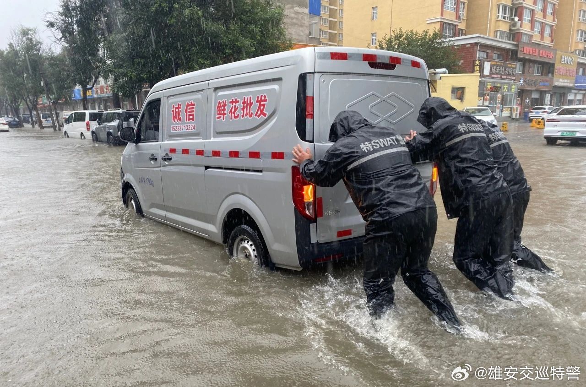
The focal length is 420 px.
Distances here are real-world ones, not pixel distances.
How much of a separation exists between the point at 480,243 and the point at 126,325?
3.07m

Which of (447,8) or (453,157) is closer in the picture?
(453,157)

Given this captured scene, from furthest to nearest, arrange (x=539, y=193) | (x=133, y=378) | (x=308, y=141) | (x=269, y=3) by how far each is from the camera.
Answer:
(x=269, y=3)
(x=539, y=193)
(x=308, y=141)
(x=133, y=378)

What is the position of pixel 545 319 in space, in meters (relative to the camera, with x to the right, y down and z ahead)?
(2.01, 1.00, 3.34)

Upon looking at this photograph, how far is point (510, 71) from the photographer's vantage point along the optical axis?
1513 inches

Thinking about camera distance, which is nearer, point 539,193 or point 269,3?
point 539,193

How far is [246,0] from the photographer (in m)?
17.6

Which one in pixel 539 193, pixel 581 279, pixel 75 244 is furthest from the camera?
pixel 539 193

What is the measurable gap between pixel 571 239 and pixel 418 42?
28186mm

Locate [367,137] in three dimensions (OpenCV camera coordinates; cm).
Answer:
(56, -42, 311)

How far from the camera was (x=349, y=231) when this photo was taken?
3.67 meters

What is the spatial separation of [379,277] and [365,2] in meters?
47.3

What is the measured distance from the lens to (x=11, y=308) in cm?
385

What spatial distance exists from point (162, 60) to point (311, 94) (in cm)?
1457

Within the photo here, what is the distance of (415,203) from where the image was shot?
301cm

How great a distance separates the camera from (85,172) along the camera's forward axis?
487 inches

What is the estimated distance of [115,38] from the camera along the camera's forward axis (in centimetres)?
1670

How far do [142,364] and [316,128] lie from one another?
2.18m

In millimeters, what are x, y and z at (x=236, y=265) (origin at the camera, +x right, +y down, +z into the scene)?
(-597, 758, 4379)

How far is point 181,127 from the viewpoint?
4.87 meters

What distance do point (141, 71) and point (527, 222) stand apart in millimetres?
14800

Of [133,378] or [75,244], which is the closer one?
[133,378]

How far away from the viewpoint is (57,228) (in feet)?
21.2
